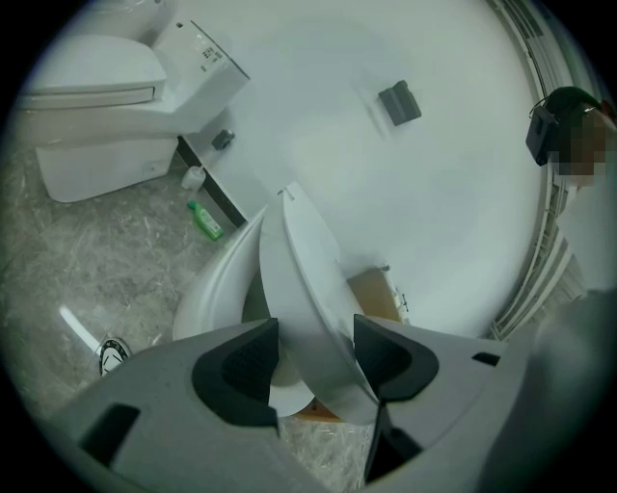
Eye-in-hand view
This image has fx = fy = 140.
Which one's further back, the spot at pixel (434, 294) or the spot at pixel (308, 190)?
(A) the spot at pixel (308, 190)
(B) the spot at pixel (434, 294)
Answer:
B
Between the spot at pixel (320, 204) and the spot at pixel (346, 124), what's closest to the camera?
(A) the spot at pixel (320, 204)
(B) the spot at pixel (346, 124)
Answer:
B
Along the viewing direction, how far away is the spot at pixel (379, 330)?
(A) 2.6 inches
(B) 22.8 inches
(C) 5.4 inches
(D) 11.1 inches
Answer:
A
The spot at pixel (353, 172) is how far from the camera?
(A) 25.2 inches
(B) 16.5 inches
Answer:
A
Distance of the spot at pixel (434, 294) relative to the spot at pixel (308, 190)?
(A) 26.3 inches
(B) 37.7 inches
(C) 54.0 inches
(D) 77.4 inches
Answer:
C
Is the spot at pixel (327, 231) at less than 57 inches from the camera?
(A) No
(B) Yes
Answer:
B
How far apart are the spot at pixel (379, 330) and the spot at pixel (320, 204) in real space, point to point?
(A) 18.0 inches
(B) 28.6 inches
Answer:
B
